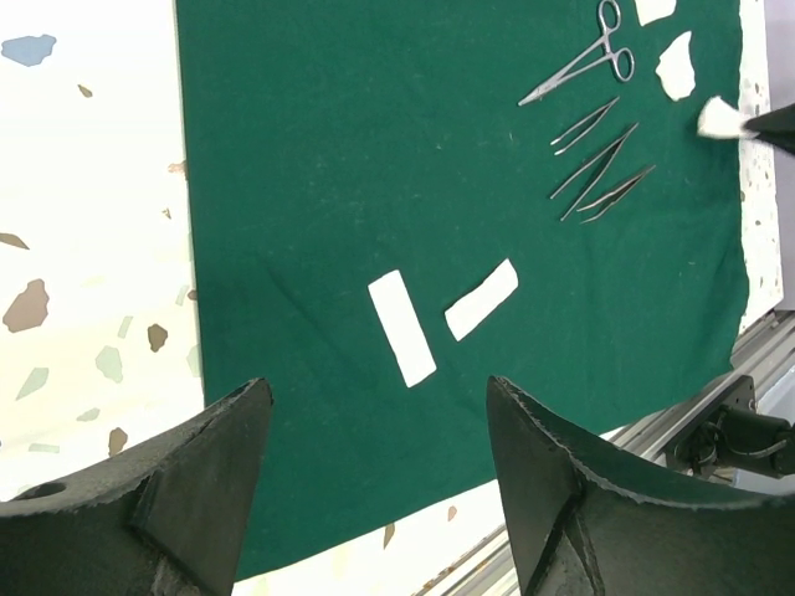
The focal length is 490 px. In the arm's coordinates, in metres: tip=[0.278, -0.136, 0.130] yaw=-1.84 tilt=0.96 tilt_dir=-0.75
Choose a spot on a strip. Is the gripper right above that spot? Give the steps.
Strip: pixel (388, 291)
Where the gripper would land: (258, 343)
Gap right in the image ≈ 0.079 m
Gap up in the image ≈ 0.027 m
Image right, in the arm's axes = (cos(yaw), sin(yaw)) = (cos(-1.84), sin(-1.84)) = (-0.266, -0.964)
Image up, in the arm's axes = (-sin(yaw), cos(yaw)) = (0.964, -0.266)
Move = gap right × image right + gap up × image up = 0.079 × (-0.266, -0.964) + 0.027 × (0.964, -0.266) = (0.005, -0.083) m
Goal = tip + move = (0.278, -0.136) + (0.005, -0.083) = (0.283, -0.219) m
Length of the move = √(0.005² + (-0.083)²) = 0.083 m
Lined up (within 0.02 m)? 0.083 ≥ 0.02, so no
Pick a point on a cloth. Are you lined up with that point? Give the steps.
Cloth: pixel (363, 145)
Where the gripper would land: (258, 343)
Gap right in the image ≈ 0.061 m
Gap up in the image ≈ 0.110 m
Image right, in the arm's axes = (cos(yaw), sin(yaw)) = (cos(-1.84), sin(-1.84)) = (-0.266, -0.964)
Image up, in the arm's axes = (-sin(yaw), cos(yaw)) = (0.964, -0.266)
Move = gap right × image right + gap up × image up = 0.061 × (-0.266, -0.964) + 0.110 × (0.964, -0.266) = (0.090, -0.088) m
Goal = tip + move = (0.278, -0.136) + (0.090, -0.088) = (0.368, -0.224) m
Length of the move = √(0.090² + (-0.088)²) = 0.126 m
Lined up (within 0.02 m)? 0.126 ≥ 0.02, so no
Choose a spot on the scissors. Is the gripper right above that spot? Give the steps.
Scissors: pixel (564, 75)
Where the gripper would land: (258, 343)
Gap right in the image ≈ 0.240 m
Gap up in the image ≈ 0.195 m
Image right, in the arm's axes = (cos(yaw), sin(yaw)) = (cos(-1.84), sin(-1.84)) = (-0.266, -0.964)
Image up, in the arm's axes = (-sin(yaw), cos(yaw)) = (0.964, -0.266)
Move = gap right × image right + gap up × image up = 0.240 × (-0.266, -0.964) + 0.195 × (0.964, -0.266) = (0.124, -0.283) m
Goal = tip + move = (0.278, -0.136) + (0.124, -0.283) = (0.402, -0.419) m
Length of the move = √(0.124² + (-0.283)²) = 0.309 m
Lined up (within 0.02 m)? 0.309 ≥ 0.02, so no
